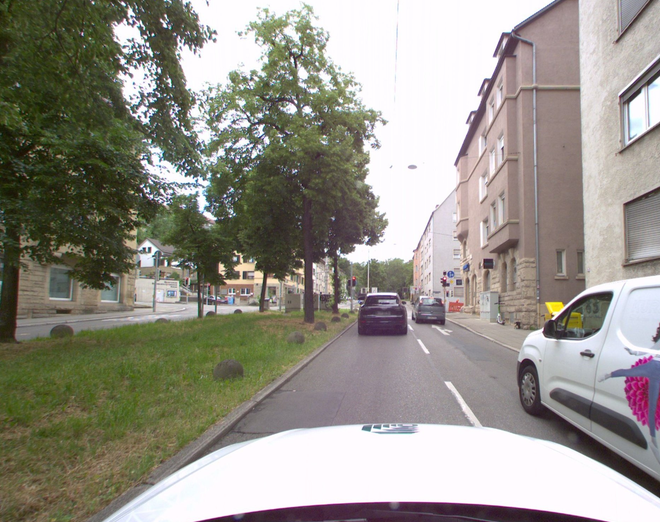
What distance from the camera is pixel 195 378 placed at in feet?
19.1

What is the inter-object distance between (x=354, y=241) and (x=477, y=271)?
467 inches

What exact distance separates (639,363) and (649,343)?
0.17 metres

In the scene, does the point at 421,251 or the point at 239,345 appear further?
the point at 421,251

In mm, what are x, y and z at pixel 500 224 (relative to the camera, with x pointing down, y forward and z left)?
(-2012, 17711, -9378)

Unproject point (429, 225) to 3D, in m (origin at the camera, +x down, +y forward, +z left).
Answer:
(-5.83, 55.69, -16.71)

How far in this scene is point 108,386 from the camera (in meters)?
5.18

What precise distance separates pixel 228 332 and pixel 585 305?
33.2 feet

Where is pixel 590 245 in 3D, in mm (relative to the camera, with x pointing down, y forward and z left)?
(-523, 9878, -8383)

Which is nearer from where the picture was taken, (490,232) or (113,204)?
(113,204)

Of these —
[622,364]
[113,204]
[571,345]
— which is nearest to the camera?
[622,364]

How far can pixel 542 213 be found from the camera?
15.3 metres

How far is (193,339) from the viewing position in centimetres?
926

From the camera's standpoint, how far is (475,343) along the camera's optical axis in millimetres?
10888

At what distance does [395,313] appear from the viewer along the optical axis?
41.6 feet

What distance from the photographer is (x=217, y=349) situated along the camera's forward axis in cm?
829

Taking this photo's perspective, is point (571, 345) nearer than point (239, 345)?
Yes

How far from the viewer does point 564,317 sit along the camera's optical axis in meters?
3.63

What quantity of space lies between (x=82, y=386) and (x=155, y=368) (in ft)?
3.49

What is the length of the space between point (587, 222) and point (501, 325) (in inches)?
294

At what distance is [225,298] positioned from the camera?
182 ft

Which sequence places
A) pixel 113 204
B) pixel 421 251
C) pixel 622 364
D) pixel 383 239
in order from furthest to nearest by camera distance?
pixel 421 251 > pixel 383 239 > pixel 113 204 > pixel 622 364

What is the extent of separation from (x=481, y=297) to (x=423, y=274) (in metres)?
42.0
